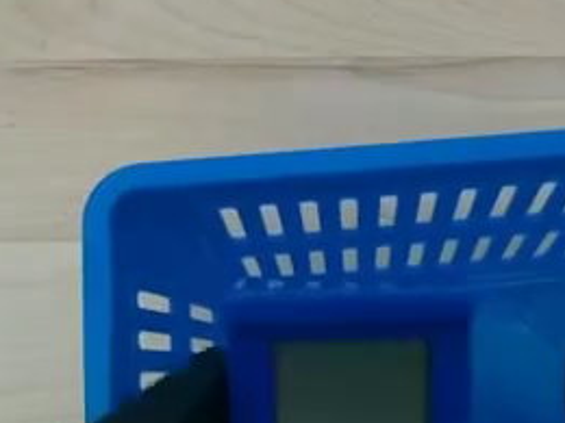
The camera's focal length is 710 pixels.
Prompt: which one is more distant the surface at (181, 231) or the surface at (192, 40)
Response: The farther one is the surface at (192, 40).

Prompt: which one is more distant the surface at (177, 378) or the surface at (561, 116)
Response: The farther one is the surface at (561, 116).

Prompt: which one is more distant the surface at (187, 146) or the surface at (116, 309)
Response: The farther one is the surface at (187, 146).

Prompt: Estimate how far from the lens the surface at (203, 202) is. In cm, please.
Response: Estimated at 11.6cm.

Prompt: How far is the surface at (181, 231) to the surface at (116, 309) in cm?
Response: Just about 2.0cm.

